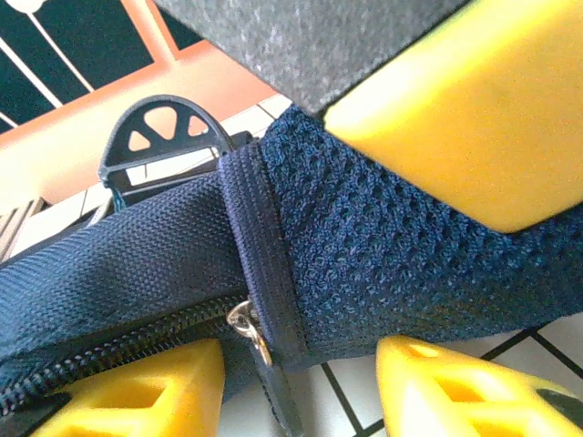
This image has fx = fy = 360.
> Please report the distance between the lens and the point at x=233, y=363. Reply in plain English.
I'd estimate 91 mm.
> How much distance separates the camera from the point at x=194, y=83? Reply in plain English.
I'd say 590 mm.
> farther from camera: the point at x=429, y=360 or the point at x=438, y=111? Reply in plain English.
The point at x=429, y=360.
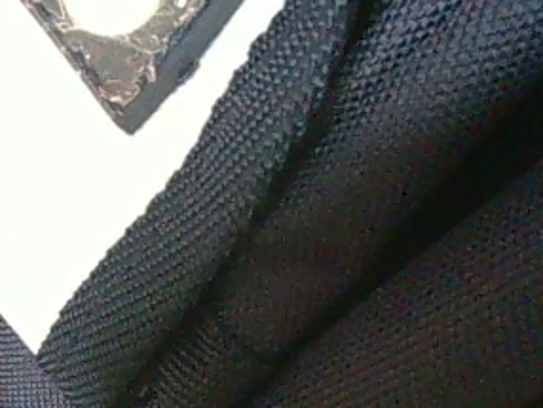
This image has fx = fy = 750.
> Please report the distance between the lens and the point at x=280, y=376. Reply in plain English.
I'd estimate 75 mm.
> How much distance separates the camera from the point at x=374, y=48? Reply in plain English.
I'd say 66 mm.
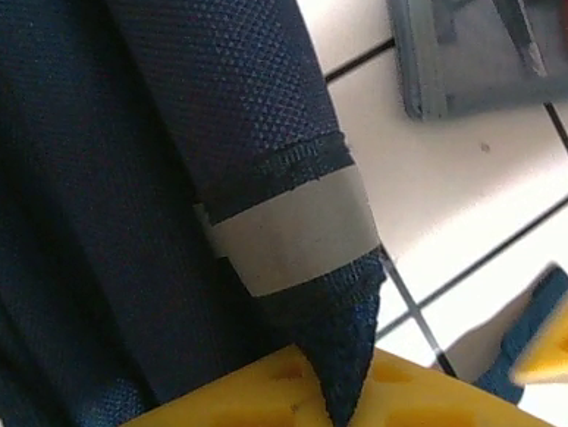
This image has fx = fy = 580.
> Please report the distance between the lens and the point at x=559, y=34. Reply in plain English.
I'd estimate 238 mm.
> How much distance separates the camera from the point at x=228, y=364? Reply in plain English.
I'd say 94 mm.
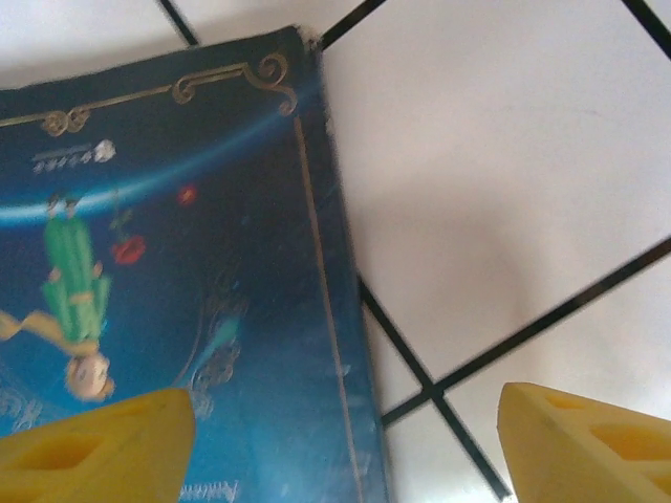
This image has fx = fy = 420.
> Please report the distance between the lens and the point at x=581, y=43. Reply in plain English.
I'd estimate 108 mm.
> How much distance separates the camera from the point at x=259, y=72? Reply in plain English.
I'd say 113 mm.
